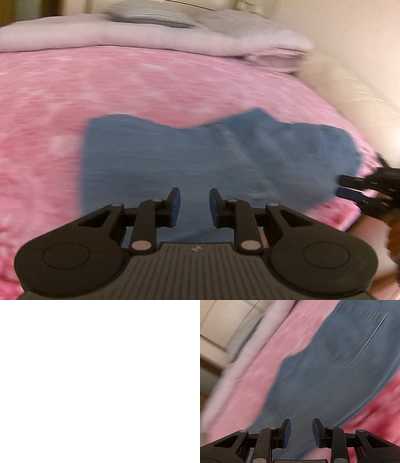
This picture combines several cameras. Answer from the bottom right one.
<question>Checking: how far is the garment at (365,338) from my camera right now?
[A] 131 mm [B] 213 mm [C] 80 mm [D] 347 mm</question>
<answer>B</answer>
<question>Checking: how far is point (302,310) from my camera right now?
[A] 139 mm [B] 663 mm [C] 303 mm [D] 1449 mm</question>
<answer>B</answer>
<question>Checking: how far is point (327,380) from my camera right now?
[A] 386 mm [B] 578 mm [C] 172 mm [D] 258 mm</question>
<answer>D</answer>
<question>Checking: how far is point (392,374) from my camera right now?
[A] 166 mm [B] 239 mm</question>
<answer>A</answer>
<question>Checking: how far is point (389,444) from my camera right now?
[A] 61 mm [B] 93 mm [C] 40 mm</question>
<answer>A</answer>
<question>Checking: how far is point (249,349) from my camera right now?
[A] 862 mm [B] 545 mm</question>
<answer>A</answer>
